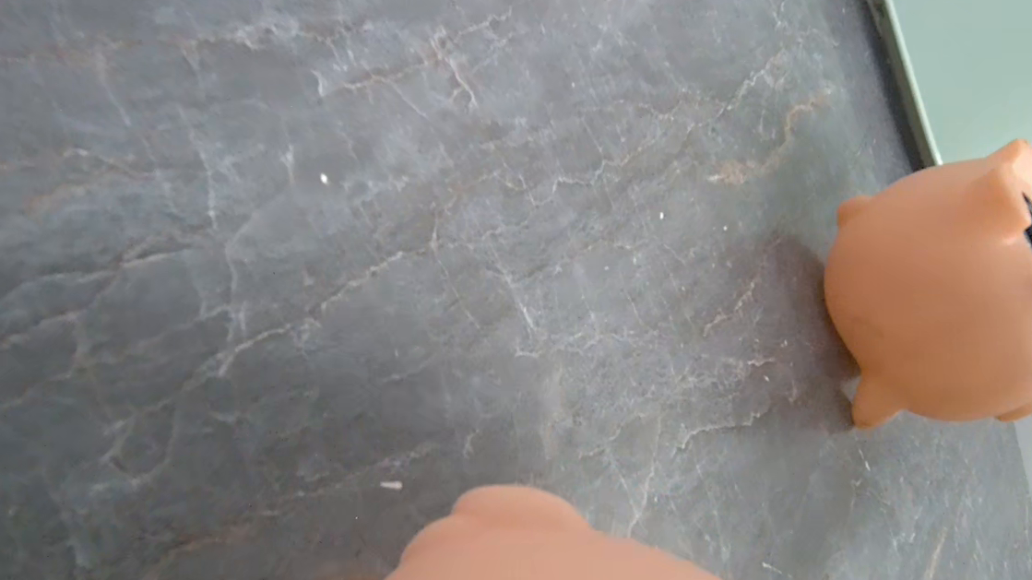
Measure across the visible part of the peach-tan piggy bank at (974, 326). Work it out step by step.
Real size ≈ 11.2 cm
Edge pixels: (928, 169), (1002, 418)
Size in the image = √((1002 - 928)² + (418 - 169)²) = 260 px
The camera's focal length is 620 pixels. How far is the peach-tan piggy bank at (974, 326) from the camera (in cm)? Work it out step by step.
Depth = focal length · real size / size in the image = 620 · 11.2 / 260 = 26.7 cm
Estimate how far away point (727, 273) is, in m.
0.273
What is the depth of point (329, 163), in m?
0.153
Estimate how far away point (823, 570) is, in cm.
28.4
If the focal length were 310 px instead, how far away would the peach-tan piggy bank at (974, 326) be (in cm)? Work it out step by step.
Depth = focal length · real size / size in the image = 310 · 11.2 / 260 = 13.4 cm
